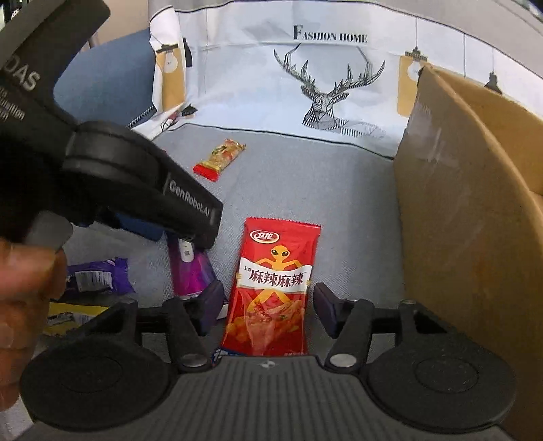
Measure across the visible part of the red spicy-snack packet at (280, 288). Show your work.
Actual size ≈ 4.6 cm
Edge pixels: (233, 283), (307, 292)
Apparent size = sqrt((307 - 233)^2 + (292 - 283)^2) = 75 px
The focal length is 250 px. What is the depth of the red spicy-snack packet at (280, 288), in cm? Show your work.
Depth = focal length * actual size / apparent size = 250 * 4.6 / 75 = 15.3 cm
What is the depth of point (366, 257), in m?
0.201
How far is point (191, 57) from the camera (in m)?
0.397
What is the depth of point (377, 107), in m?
0.358
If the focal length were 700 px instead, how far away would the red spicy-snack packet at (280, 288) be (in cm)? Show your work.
Depth = focal length * actual size / apparent size = 700 * 4.6 / 75 = 42.9 cm
